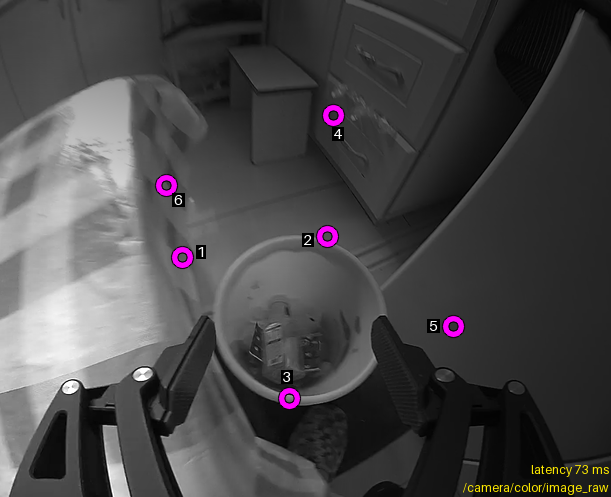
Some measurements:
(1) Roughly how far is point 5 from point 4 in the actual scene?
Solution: 0.566 m
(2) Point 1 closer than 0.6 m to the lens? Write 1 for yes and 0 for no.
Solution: 1
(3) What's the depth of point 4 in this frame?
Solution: 0.641 m
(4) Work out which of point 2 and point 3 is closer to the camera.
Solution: Point 3
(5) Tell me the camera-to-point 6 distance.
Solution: 0.368 m
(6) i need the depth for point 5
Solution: 0.328 m
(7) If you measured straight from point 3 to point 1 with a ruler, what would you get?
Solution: 0.256 m
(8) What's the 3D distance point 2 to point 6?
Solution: 0.428 m
